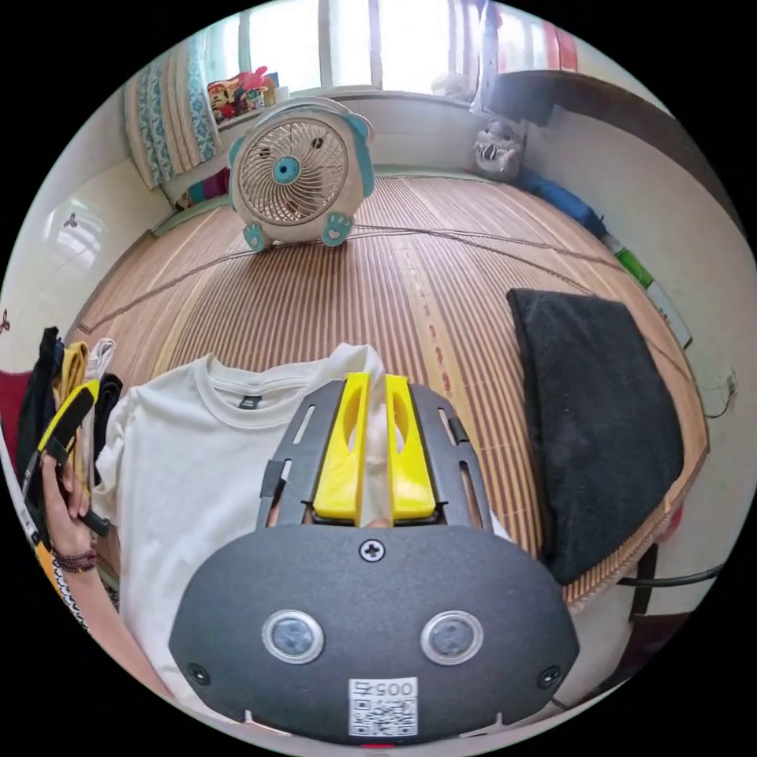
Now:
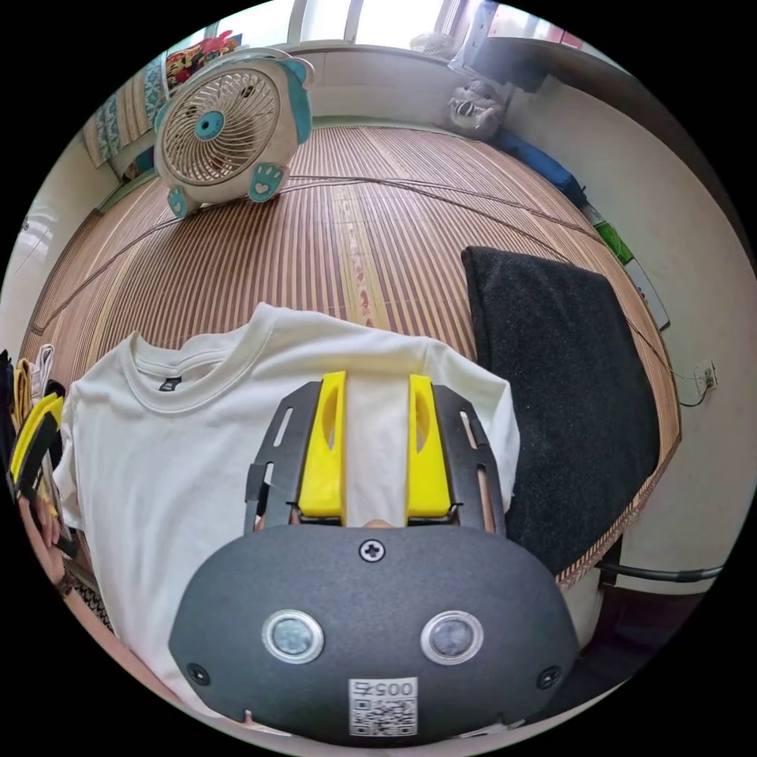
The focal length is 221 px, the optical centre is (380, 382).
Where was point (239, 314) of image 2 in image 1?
[328, 338]
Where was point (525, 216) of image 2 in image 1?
[552, 256]
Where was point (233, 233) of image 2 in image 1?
[309, 271]
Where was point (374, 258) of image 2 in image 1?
[436, 298]
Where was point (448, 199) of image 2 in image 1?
[487, 247]
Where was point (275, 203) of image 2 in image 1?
[344, 248]
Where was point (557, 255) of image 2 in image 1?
[583, 289]
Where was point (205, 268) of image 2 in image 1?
[290, 298]
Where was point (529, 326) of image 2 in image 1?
[562, 348]
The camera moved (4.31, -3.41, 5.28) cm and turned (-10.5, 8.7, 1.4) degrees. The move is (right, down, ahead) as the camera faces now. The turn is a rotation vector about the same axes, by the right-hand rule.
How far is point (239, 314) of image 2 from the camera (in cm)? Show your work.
Same point in image 1: (328, 338)
Lens distortion: too large to triangulate
Depth by eye ≈ 21.5 cm
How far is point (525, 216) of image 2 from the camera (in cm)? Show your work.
Same point in image 1: (552, 256)
Lens distortion: too large to triangulate
Depth by eye ≈ 36.4 cm
